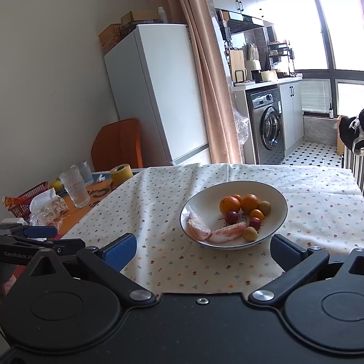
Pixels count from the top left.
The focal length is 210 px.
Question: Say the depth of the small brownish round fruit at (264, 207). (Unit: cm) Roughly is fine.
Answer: 38 cm

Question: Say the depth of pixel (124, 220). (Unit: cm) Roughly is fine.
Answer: 51 cm

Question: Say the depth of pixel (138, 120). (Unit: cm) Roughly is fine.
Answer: 131 cm

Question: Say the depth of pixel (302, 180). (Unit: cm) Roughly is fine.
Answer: 46 cm

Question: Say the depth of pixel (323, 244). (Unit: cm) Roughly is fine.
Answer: 28 cm

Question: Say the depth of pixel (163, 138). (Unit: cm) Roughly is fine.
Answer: 121 cm

